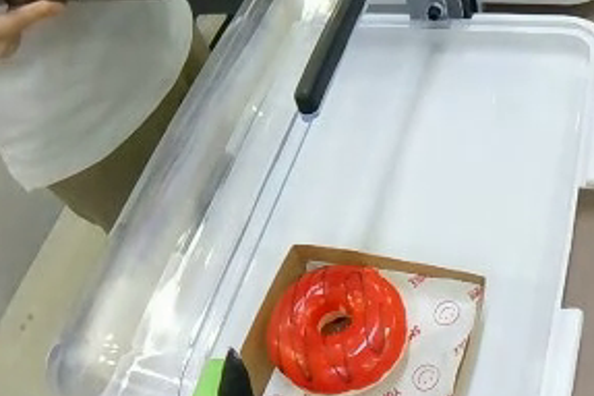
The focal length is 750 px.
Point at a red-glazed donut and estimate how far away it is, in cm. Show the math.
Location: (338, 334)
Edge pixels: (268, 330), (406, 330)
Apparent span = 406 − 268 = 138 px
Physical span ≈ 9.0 cm
Depth = focal length × physical span ÷ apparent span = 750 × 9.0 ÷ 138 = 48.9 cm
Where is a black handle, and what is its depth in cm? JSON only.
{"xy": [334, 40], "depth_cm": 40.2}
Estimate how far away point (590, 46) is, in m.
0.61
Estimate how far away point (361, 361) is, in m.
0.45
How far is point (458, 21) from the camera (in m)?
0.66
